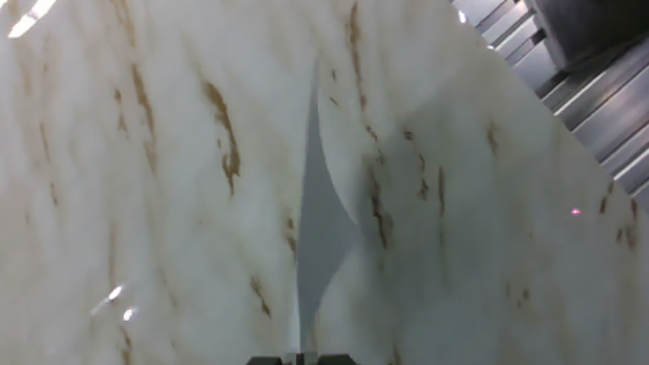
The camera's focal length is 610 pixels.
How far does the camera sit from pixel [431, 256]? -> roughly 57.4 cm
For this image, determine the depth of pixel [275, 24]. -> roughly 57.0 cm
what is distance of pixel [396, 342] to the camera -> roughly 58.4 cm
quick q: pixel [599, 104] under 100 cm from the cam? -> yes
